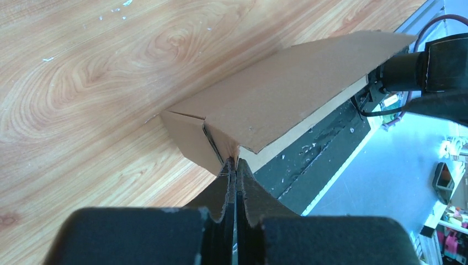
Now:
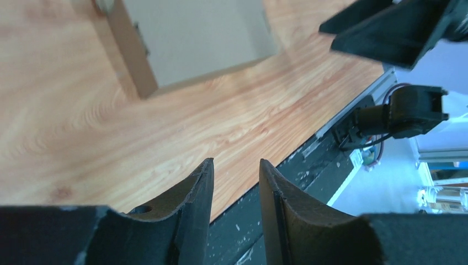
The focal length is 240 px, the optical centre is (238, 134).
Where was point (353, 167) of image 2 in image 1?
[370, 129]
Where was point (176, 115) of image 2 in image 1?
[141, 102]
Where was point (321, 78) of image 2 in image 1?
[341, 20]
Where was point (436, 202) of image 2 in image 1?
[460, 155]
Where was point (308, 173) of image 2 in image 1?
[314, 144]
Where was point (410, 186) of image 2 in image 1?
[434, 138]
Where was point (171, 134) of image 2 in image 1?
[137, 127]
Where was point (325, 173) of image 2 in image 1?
[335, 142]
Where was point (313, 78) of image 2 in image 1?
[330, 22]
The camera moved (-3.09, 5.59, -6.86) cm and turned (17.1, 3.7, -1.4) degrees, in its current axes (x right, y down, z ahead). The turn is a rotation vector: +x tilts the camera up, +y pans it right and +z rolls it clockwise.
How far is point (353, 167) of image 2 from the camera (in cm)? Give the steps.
Match in image 1: (370, 129)
Lens distortion: small
With the camera's turn undone = (370, 129) rotated by (-17.1, -3.7, 1.4) degrees = (354, 204)
Shift in y = 204 - 167 = 37 px
Pixels from centre = 204 - 134 = 70 px
Depth = (focal length · move down - pixels from centre · move ahead) / shift = (240 · 5.59 - 70 · (-6.86)) / 37 = (1341.6 - (-480.2)) / 37 = 1821.8 / 37 = 49.2 cm
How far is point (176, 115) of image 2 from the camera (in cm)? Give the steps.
Match in image 1: (141, 102)
Lens distortion: small
With the camera's turn undone = (141, 102) rotated by (-17.1, -3.7, 1.4) degrees = (122, 172)
Shift in y = 172 - 115 = 57 px
Pixels from centre = 172 - 134 = 38 px
Depth = (focal length · move down - pixels from centre · move ahead) / shift = (240 · 5.59 - 38 · (-6.86)) / 57 = (1341.6 - (-260.68)) / 57 = 1602.28 / 57 = 28.1 cm
